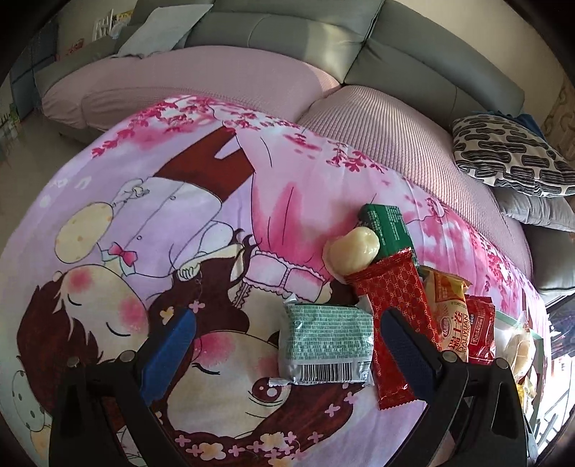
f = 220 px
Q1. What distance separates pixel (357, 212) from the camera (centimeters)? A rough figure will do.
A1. Pixel (357, 212) sits about 22 cm away.

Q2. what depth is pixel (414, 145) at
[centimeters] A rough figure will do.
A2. Around 35 cm.

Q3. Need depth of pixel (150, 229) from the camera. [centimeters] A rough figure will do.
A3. The depth is 15 cm.

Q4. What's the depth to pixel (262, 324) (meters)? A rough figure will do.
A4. Estimated at 0.15 m.

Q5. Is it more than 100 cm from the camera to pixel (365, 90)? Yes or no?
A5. no

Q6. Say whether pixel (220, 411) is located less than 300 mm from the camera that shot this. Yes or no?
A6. yes

